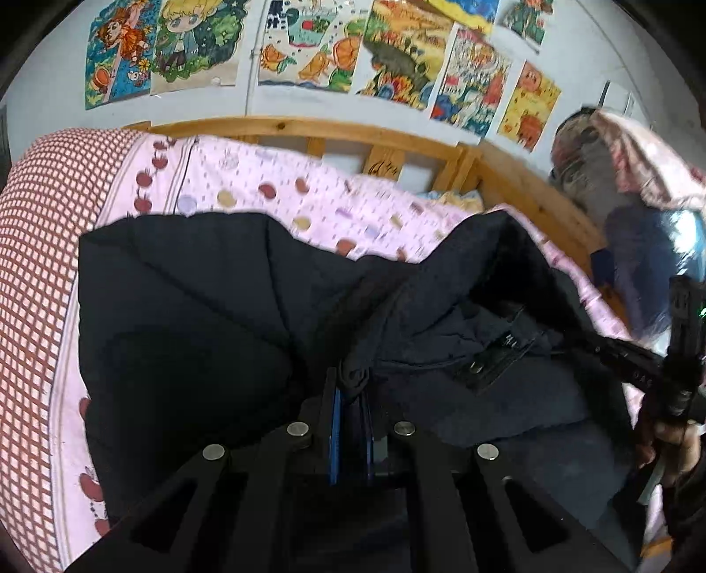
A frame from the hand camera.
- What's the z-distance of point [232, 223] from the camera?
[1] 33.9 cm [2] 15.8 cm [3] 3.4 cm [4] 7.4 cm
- [2] 15.8 cm
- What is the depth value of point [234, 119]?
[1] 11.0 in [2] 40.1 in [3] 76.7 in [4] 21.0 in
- [4] 21.0 in
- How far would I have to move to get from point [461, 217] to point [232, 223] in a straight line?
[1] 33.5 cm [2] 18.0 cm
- [1] 33.5 cm
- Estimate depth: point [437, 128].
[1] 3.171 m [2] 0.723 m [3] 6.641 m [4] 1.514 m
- [2] 0.723 m
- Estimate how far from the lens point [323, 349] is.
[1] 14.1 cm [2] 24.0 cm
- [1] 14.1 cm
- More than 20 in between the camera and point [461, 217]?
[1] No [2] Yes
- [1] No
